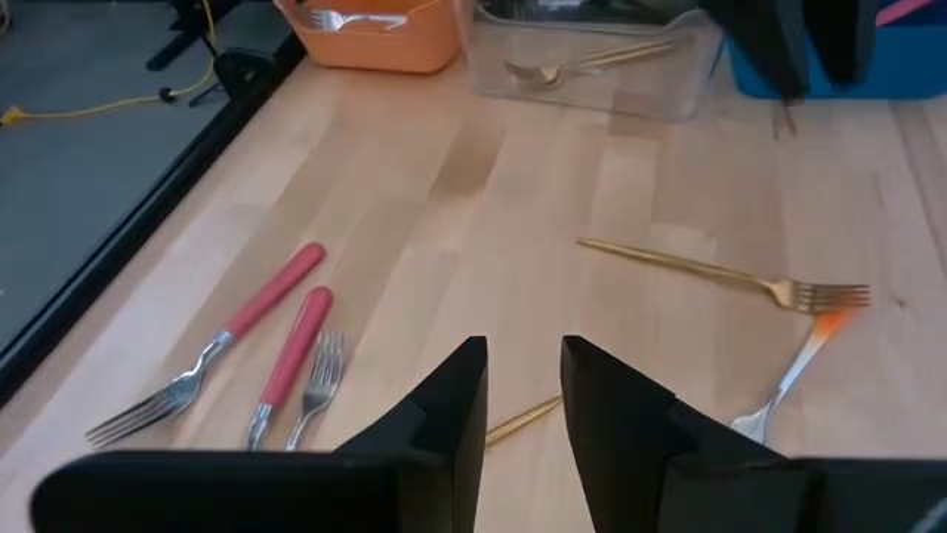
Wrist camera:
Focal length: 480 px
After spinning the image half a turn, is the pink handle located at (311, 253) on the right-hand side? Yes
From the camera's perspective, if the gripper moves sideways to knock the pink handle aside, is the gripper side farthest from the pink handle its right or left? Right
